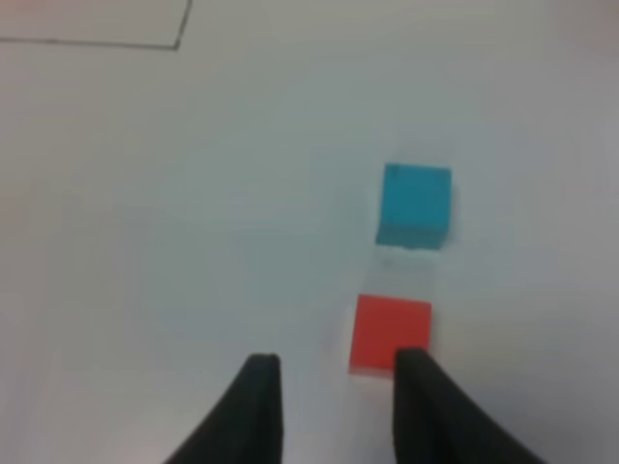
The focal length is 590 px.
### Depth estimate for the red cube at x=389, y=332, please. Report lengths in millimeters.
308

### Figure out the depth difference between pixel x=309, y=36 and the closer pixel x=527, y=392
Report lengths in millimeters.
104

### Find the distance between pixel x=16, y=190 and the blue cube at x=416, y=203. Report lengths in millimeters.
254

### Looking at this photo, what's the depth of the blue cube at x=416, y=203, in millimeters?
336

